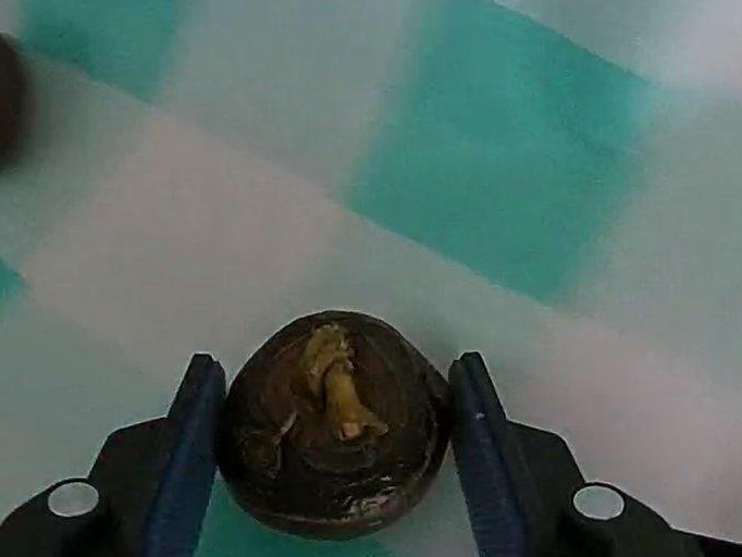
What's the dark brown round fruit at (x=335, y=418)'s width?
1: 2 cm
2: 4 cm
2
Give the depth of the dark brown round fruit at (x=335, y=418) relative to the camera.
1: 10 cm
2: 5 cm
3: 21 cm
1
